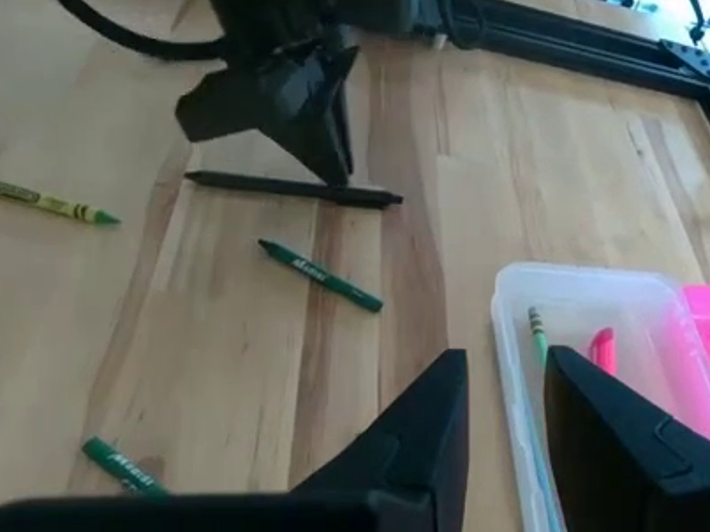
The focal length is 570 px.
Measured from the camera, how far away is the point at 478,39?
558mm

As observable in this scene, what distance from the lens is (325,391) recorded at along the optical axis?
320 mm

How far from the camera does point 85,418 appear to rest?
294mm

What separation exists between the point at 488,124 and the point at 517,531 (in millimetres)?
337

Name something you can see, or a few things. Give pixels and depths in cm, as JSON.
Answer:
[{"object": "box", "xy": [589, 335], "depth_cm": 36.8}]

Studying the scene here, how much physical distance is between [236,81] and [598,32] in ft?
1.631

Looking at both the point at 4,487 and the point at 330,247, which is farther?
the point at 330,247

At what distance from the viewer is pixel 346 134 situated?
369mm

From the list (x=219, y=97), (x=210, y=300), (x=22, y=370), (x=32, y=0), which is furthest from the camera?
(x=32, y=0)

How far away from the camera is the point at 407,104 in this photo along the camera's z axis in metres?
0.488

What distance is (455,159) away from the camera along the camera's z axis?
1.496 ft

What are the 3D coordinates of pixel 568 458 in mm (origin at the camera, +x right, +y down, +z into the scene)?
(32, 29, 81)

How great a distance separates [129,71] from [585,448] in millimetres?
456

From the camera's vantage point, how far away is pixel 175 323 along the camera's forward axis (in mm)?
331

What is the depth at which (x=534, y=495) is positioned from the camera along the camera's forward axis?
29.3cm

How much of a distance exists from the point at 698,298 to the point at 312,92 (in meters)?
0.298

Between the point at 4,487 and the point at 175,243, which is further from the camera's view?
the point at 175,243

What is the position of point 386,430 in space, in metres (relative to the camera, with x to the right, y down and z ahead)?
(0.004, 0.021, 0.072)
